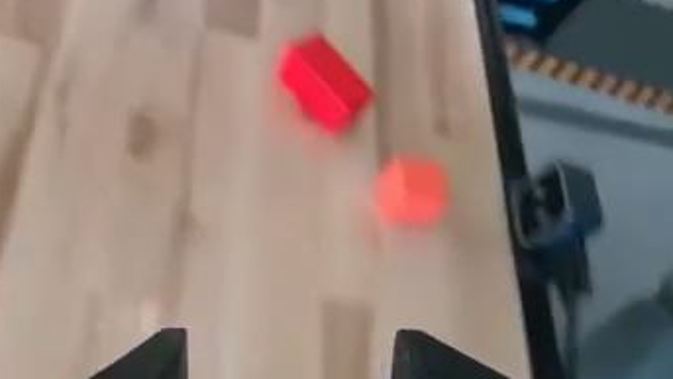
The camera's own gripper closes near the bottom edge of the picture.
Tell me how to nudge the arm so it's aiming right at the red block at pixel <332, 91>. 4.6 cm to the right; 1.2 cm up
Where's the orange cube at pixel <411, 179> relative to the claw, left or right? right
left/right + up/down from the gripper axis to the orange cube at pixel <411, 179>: 9.2 cm to the right; 3.7 cm down
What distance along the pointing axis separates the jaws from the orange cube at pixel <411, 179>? 28.7 cm
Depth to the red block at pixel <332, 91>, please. 41.1 cm
